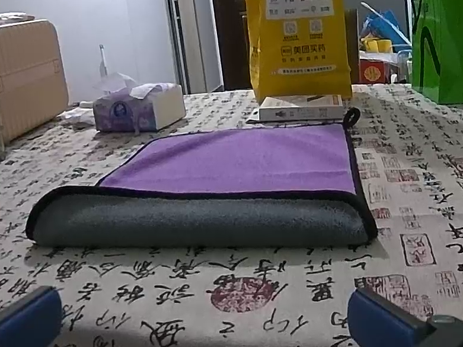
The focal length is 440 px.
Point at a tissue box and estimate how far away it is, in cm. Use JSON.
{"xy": [153, 105], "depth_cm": 70.1}
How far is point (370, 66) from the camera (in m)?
2.05
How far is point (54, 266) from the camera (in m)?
0.34
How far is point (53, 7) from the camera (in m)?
3.03
